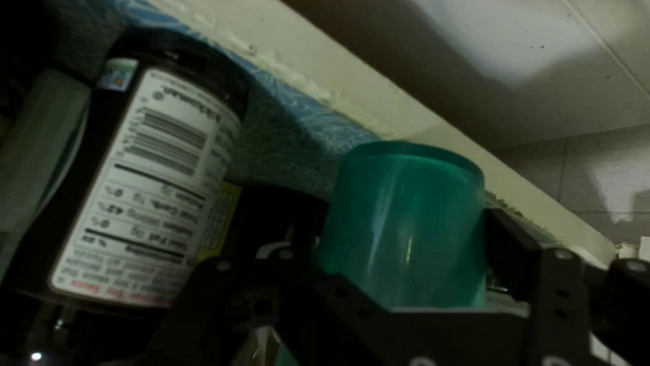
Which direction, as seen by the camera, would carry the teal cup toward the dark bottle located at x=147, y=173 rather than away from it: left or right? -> left
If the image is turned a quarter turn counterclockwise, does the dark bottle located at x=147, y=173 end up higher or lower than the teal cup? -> lower
